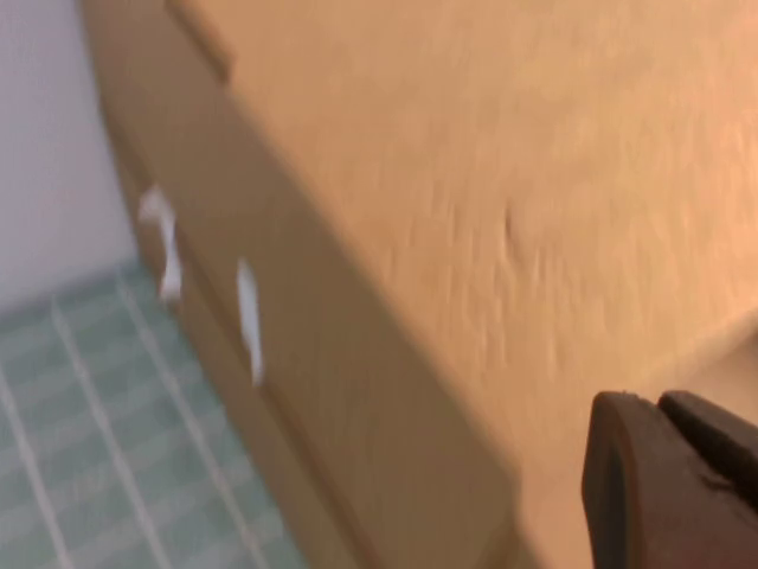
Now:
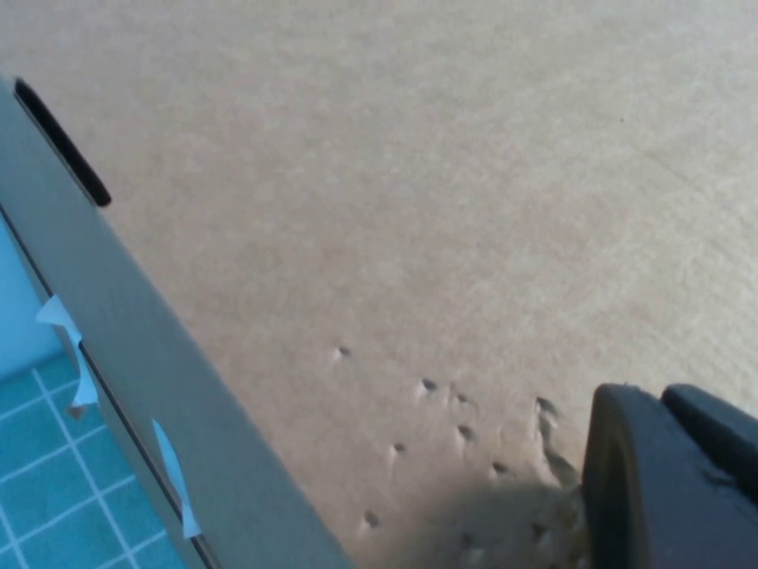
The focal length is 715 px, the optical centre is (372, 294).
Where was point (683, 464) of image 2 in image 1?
on the gripper
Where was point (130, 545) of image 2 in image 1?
[204, 412]
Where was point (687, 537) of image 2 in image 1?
on the gripper
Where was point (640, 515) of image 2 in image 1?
on the gripper
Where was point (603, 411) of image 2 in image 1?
on the gripper
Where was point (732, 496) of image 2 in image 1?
on the gripper
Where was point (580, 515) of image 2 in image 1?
moved
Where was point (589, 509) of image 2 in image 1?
on the gripper
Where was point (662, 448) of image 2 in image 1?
on the gripper
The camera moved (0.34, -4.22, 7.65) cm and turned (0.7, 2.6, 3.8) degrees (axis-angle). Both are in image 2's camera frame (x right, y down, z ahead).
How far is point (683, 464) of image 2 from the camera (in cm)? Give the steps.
Same point in image 1: it moves with the camera, so can't triangulate
Estimated depth ≈ 9.0 cm
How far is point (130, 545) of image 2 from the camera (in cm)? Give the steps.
Same point in image 1: (204, 412)
Lens distortion: small
Without the rotation = (204, 412) rotated by (-0.7, -2.6, -3.8) degrees = (178, 435)
Disparity in y = 435 - 545 = -110 px
Pixels from centre = 435 - 294 = 141 px
Depth = (focal length · move down - pixels from centre · move ahead) / disparity = (715 · (-4.22) - 141 · 7.65) / (-110) = (-3017.3 - 1078.65) / (-110) = -4095.95 / (-110) = 37.2 cm
